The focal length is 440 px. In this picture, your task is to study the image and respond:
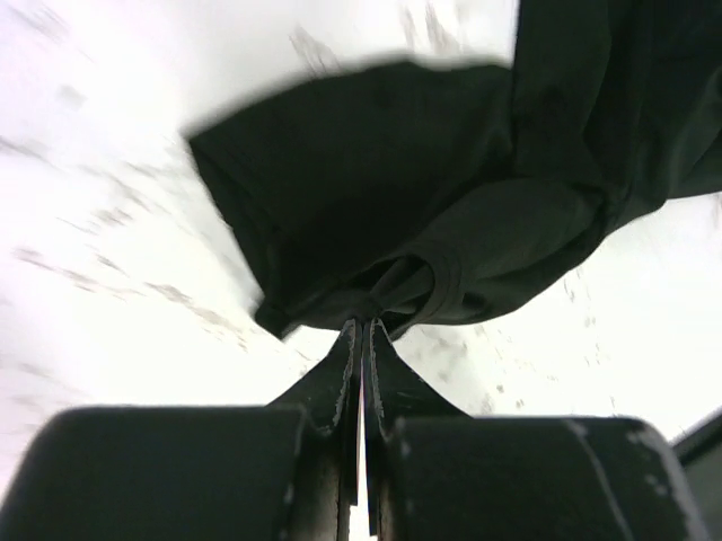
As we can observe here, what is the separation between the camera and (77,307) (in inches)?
12.32

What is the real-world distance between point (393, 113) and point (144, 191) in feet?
0.59

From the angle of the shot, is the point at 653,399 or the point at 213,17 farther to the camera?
the point at 653,399

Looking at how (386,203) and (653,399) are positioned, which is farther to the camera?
(653,399)

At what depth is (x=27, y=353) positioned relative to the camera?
12.44 inches

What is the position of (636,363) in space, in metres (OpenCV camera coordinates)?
(0.243, 0.082, 0.394)

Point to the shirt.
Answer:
(451, 192)

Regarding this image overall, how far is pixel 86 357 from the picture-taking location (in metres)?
0.32

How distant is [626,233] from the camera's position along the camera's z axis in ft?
1.18

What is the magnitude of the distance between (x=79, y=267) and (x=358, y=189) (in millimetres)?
203

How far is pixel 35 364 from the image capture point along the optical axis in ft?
1.05

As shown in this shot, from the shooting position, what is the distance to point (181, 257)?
0.32 meters

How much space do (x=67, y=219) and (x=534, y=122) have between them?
331 mm

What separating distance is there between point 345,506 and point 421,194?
0.28m

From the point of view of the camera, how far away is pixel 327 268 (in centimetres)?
32.1

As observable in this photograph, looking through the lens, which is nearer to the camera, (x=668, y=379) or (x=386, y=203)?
(x=386, y=203)

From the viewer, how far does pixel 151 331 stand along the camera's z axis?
0.33 meters

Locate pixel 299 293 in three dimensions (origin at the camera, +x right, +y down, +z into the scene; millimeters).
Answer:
(-49, 15, 321)
